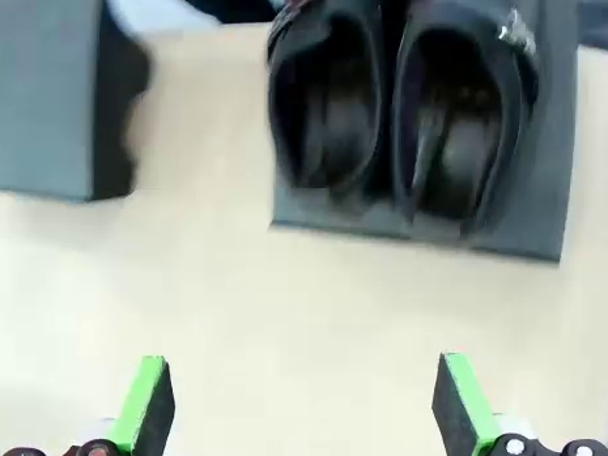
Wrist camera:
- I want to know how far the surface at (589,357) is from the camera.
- About 32.1 cm.
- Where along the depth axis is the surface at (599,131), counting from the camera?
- About 33.7 cm.
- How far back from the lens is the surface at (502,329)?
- About 34.7 cm.
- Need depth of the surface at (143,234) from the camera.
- About 46.2 cm.
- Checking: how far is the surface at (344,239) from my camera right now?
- About 39.6 cm.
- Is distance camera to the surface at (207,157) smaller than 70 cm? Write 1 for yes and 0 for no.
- 1
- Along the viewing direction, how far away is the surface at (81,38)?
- About 39.0 cm.
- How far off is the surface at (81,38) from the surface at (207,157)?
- About 17.1 cm.
